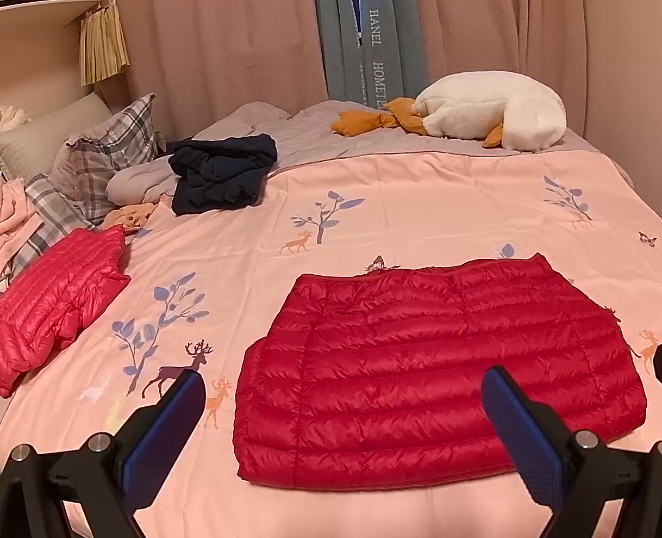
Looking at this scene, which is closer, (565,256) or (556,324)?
(556,324)

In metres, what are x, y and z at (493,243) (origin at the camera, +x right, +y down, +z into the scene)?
(0.297, -0.047, 0.563)

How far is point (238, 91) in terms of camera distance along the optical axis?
1.408 m

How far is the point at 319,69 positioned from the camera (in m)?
1.316

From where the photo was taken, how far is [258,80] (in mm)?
1379

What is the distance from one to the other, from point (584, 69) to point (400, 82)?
962mm

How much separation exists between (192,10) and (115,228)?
118.9 cm

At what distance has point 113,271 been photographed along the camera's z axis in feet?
1.983

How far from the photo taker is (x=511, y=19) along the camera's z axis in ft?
3.361

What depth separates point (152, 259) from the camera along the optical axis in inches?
27.45

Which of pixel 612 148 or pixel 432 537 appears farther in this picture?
pixel 612 148

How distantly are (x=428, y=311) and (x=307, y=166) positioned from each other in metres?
0.622

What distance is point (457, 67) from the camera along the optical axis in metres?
1.233

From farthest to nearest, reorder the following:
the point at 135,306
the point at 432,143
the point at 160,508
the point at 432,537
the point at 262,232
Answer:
the point at 432,143, the point at 262,232, the point at 135,306, the point at 160,508, the point at 432,537

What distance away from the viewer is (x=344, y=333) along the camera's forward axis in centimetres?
34.3

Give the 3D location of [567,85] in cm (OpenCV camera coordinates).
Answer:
(113.6, -90.4, 114.3)

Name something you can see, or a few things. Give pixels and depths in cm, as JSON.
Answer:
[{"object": "white goose plush", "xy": [495, 110], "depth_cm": 79.2}, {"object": "pink printed cover", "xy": [457, 205], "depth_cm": 69.2}, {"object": "dark red quilted puffer jacket", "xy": [436, 373], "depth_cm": 28.3}, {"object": "navy garment", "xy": [218, 172], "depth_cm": 81.3}]

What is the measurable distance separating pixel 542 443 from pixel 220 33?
1.718 meters
